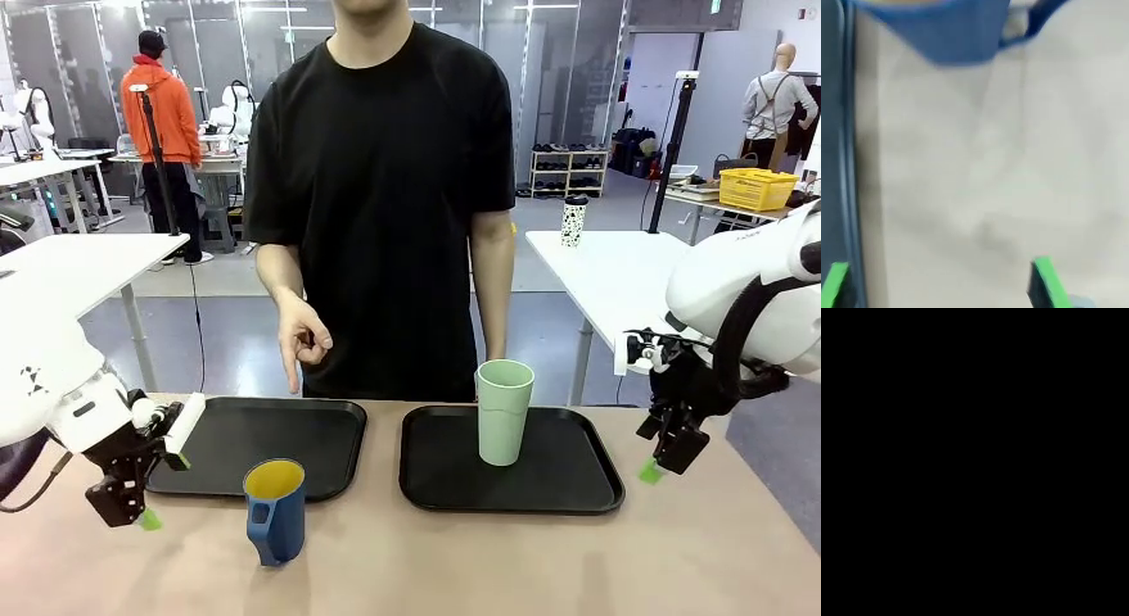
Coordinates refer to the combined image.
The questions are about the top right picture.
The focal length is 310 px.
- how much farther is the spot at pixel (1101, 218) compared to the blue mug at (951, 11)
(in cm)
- 10.2cm
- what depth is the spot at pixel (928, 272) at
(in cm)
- 21.1cm
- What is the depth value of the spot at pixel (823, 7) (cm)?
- 21.3cm
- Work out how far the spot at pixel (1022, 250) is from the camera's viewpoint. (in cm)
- 20.6cm
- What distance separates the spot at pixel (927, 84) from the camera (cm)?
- 21.1cm
